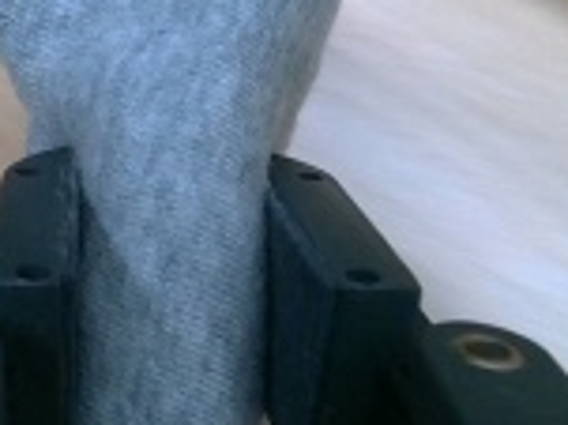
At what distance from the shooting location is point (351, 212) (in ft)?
0.296

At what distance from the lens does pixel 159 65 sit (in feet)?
0.298

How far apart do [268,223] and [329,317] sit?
1.8 centimetres

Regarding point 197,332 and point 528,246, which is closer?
point 197,332

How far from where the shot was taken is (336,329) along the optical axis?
0.255ft

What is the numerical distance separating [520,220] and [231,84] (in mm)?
68

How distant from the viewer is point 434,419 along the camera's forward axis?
7.1 cm

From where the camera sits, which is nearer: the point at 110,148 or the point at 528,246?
the point at 110,148

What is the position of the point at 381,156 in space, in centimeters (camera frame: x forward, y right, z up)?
(14.6, 1.6, 1.0)

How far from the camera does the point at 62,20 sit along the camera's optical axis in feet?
0.305

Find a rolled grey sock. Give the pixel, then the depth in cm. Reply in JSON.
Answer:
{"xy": [152, 114], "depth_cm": 9.0}

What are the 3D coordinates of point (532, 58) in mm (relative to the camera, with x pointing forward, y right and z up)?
(154, 41, 27)

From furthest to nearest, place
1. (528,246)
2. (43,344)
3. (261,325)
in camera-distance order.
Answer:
(528,246), (261,325), (43,344)

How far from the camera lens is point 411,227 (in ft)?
0.466

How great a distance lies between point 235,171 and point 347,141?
59 millimetres

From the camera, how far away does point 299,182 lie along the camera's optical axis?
0.318 ft

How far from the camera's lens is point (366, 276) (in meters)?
0.080
